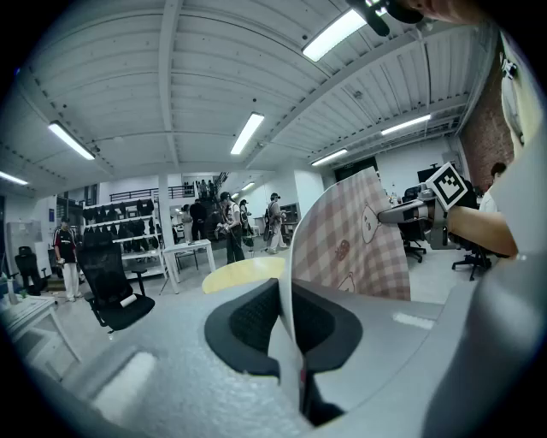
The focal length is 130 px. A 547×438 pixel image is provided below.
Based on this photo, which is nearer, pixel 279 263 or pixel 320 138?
pixel 279 263

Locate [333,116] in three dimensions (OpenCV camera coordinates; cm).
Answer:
(126.7, -214.0, 222.3)

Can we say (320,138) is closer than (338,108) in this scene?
No

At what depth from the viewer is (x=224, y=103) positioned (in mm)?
1605

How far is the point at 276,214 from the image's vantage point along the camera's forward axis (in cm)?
346.2

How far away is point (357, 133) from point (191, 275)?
556.9 cm

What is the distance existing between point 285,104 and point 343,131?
186.8 centimetres

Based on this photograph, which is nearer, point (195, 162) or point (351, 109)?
point (351, 109)

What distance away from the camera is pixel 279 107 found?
191.9cm

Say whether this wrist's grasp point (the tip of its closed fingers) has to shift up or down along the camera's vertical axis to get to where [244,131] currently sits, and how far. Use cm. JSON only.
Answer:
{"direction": "up", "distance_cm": 146.3}

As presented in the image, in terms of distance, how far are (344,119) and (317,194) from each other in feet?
8.78

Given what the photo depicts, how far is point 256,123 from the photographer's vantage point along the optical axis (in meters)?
1.74

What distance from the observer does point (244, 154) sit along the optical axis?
3.52 m

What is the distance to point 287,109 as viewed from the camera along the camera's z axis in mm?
2004

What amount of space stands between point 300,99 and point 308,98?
0.481 ft

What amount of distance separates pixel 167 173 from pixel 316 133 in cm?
417.5

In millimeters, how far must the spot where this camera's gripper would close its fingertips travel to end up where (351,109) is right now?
3299

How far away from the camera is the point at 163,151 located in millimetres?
2369

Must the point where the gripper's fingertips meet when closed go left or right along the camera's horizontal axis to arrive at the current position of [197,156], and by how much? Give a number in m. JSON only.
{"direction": "left", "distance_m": 2.099}

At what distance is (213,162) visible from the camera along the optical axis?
359.8 centimetres

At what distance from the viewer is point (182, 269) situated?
9.533 feet

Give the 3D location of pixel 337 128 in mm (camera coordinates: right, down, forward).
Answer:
(1557, -2186, 2673)

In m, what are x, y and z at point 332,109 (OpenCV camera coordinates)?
(1.150, -2.122, 1.986)

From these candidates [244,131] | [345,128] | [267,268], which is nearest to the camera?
[267,268]

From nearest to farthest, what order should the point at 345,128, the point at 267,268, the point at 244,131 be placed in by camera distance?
the point at 267,268 → the point at 244,131 → the point at 345,128

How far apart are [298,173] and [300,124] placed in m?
1.78

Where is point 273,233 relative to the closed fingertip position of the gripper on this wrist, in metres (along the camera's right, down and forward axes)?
(-0.029, 0.431, 3.374)
